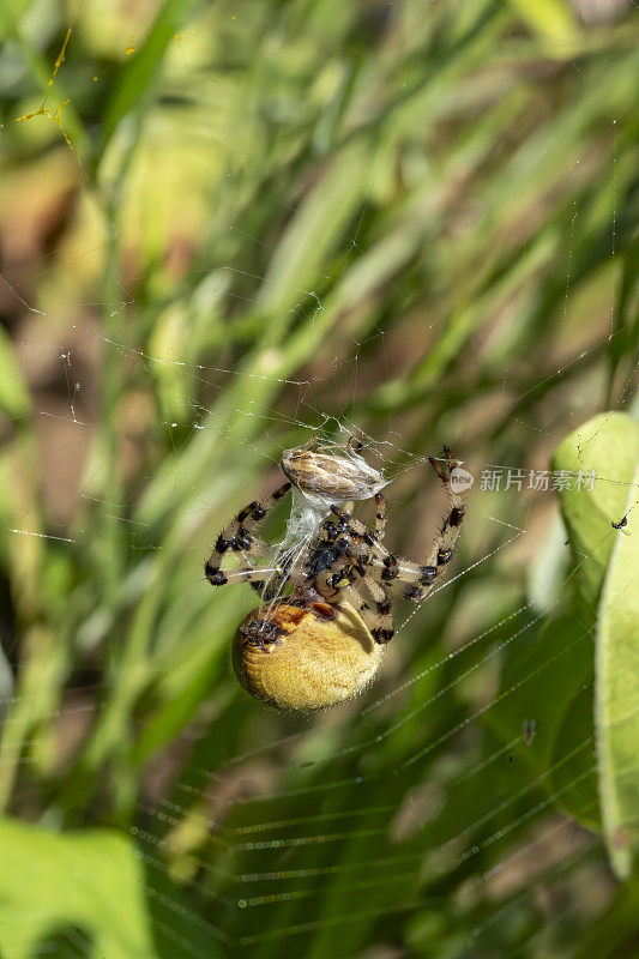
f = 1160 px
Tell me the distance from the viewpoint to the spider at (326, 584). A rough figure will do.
Estimated at 9 cm.
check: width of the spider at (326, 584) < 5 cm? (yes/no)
Yes.
